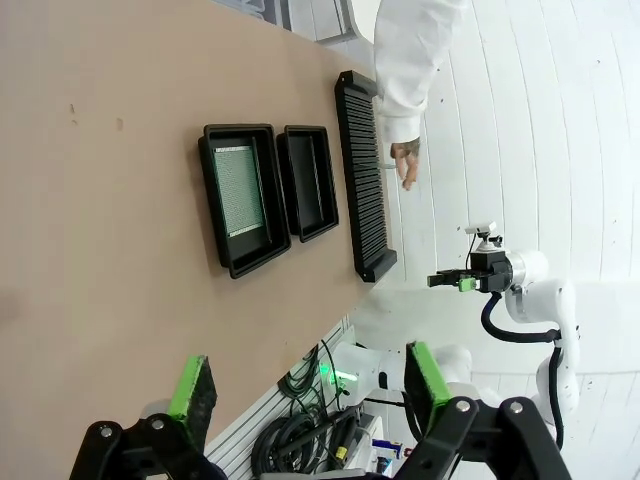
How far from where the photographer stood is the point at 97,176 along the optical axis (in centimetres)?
29.9

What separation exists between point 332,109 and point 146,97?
46.7cm

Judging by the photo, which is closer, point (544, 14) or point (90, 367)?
point (90, 367)

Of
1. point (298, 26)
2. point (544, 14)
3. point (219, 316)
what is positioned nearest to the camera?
point (219, 316)

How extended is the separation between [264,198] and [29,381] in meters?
0.40

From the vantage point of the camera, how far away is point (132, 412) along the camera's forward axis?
0.32 meters

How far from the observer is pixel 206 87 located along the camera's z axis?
0.42 metres

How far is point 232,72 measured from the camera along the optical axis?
46.6 cm

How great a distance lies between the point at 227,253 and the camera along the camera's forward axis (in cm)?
42.3

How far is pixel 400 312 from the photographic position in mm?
2090

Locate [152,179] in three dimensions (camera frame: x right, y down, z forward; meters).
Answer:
(-0.180, -0.070, 0.359)

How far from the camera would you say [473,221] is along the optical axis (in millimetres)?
1810

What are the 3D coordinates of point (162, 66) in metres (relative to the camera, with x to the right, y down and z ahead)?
(-0.182, -0.207, 0.359)

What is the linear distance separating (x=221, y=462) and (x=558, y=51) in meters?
2.18

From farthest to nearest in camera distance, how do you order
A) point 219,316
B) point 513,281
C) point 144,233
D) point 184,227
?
point 513,281 > point 219,316 > point 184,227 > point 144,233

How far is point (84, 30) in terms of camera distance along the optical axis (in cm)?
26.2

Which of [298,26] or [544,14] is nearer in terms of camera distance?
[544,14]

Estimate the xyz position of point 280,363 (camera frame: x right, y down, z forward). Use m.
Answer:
(-0.062, 0.194, 0.565)

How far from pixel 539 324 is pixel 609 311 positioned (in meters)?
0.42

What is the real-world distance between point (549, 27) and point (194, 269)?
204.0 cm

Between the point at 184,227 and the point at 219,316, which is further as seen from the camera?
the point at 219,316

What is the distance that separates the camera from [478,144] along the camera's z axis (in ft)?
5.64

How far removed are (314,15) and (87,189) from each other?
2161 mm
